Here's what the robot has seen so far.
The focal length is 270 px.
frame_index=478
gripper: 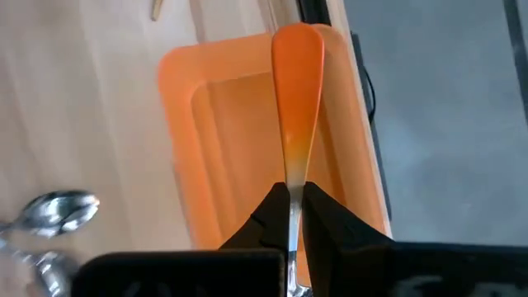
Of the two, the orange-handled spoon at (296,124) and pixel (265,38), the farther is pixel (265,38).
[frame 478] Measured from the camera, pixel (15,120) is 20.9 cm away.
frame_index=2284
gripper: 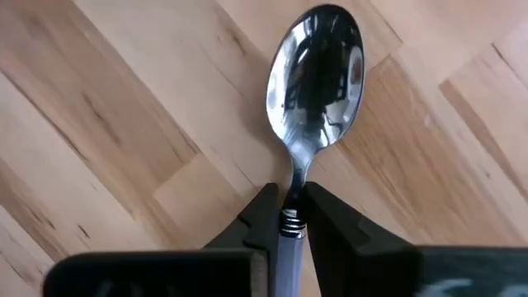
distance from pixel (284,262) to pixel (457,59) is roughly 9.9 cm
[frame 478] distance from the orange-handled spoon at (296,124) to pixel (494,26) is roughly 143.0 cm
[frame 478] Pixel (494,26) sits 108.2 cm from the camera.
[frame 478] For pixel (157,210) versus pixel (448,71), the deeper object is pixel (448,71).
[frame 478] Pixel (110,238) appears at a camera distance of 22.0 cm.
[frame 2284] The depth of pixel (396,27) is 9.6 cm.
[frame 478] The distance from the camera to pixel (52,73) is 21.2 cm.
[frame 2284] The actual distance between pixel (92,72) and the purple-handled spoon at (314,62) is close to 8.4 cm.
